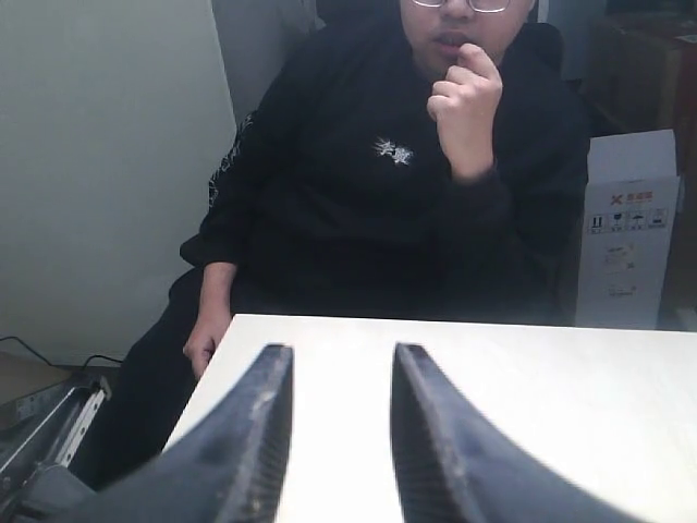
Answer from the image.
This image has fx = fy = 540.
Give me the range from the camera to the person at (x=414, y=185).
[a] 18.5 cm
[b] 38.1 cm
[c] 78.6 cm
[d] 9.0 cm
[c]
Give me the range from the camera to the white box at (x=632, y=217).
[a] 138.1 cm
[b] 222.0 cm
[a]
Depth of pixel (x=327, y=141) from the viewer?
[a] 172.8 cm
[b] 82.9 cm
[b]
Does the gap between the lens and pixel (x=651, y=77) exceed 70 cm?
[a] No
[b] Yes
[b]
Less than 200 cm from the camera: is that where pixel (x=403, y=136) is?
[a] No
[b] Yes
[b]
